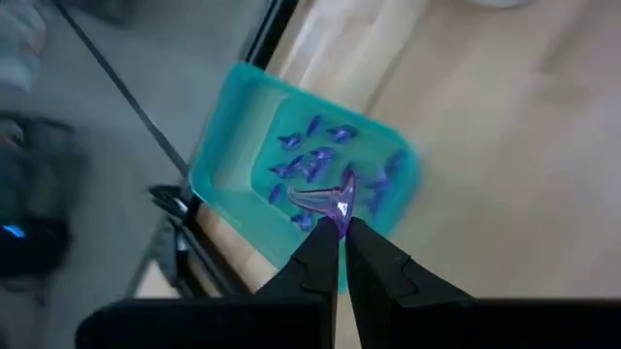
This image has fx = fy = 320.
Could you estimate how far the spot at pixel (74, 193) is from the camera?
Options: 2.86 m | 6.28 m
2.86 m
Need depth of the spot at pixel (587, 274) from the camera.
Options: 0.13 m | 0.09 m | 0.27 m | 0.18 m
0.18 m
Need depth of the spot at pixel (75, 317) from the camera.
Options: 2.67 m | 0.27 m | 0.58 m | 1.24 m
2.67 m
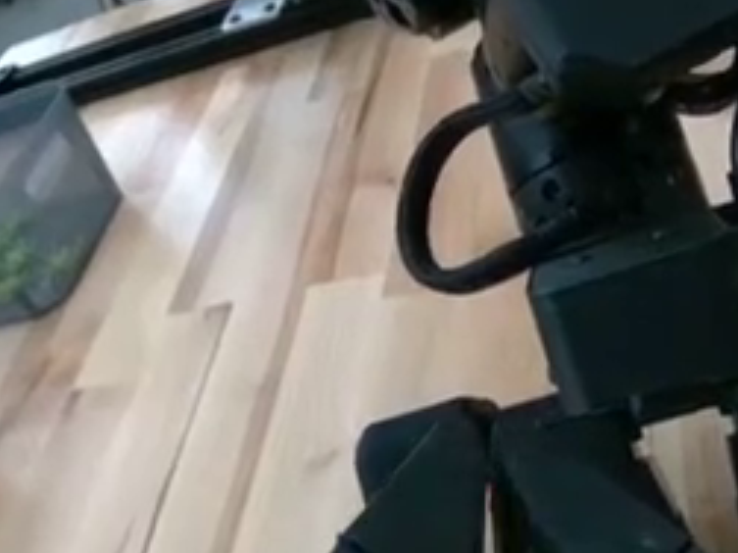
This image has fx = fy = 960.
Could you estimate how far the spot at pixel (36, 10) is from the camera?
Options: 7.69 m | 3.95 m
3.95 m
Need depth of the spot at pixel (80, 286) from the camera.
Options: 0.40 m | 0.85 m | 0.58 m | 0.27 m
0.58 m
Need depth of the spot at pixel (92, 48) from the camera.
Options: 0.82 m | 0.45 m
0.82 m
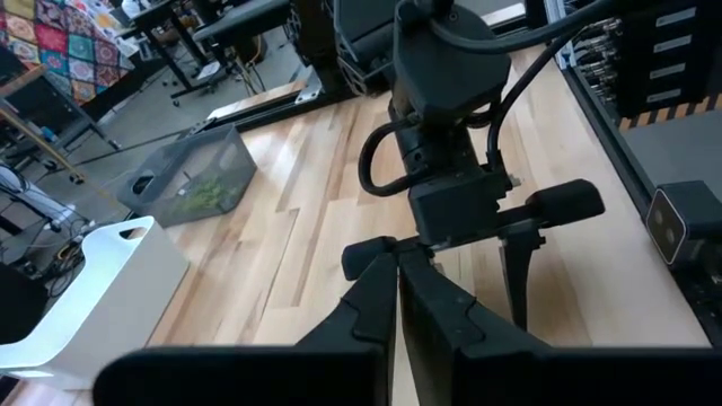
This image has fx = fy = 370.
Could you estimate how far the spot at pixel (609, 162) is from the camera?
Options: 0.15 m | 0.09 m | 0.35 m | 0.23 m
0.35 m
Need depth of the spot at pixel (385, 320) from the camera.
Options: 0.07 m | 0.03 m
0.07 m
Need depth of the spot at pixel (27, 319) from the camera.
Options: 7.36 m | 13.66 m | 3.97 m | 2.14 m
2.14 m
